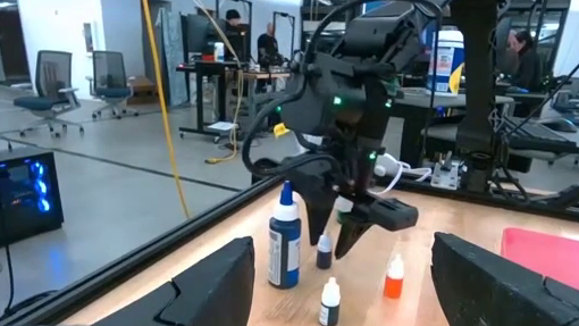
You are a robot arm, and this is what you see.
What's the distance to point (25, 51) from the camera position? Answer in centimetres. 467.4 cm
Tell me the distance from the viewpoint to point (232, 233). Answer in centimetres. 52.8 cm
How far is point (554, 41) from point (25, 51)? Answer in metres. 5.997 m
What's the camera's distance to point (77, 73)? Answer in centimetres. 478.0 cm
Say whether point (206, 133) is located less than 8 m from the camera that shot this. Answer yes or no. yes
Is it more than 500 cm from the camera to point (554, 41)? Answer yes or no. no
